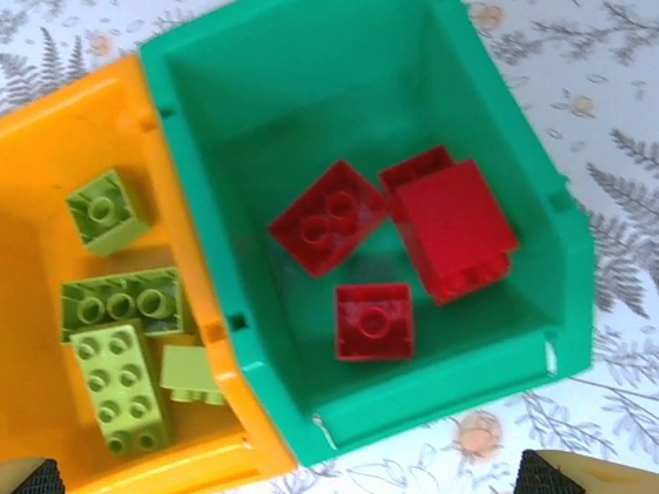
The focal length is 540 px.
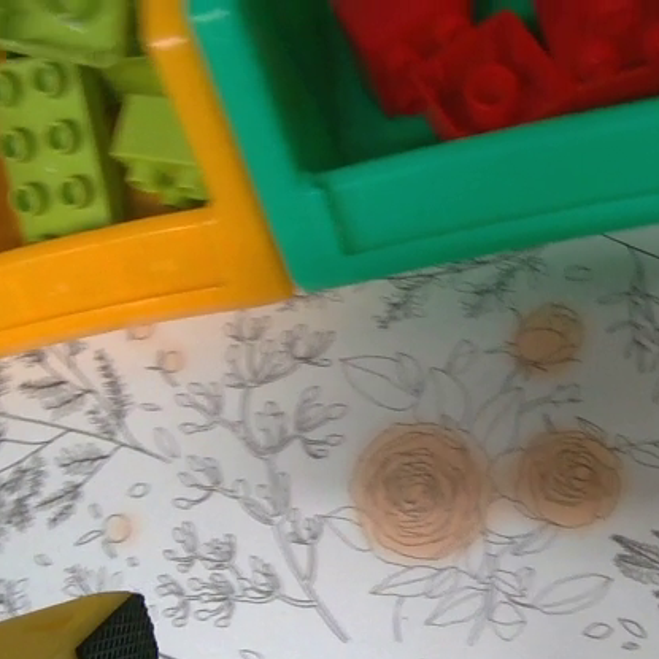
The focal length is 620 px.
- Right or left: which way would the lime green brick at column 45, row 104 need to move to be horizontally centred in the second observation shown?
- right
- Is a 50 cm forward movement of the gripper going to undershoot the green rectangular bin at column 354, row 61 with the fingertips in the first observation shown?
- no
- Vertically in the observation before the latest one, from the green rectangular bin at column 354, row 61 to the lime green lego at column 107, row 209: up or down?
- down
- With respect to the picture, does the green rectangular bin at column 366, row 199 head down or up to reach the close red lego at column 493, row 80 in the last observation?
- up
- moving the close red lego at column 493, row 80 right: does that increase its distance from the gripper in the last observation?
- yes
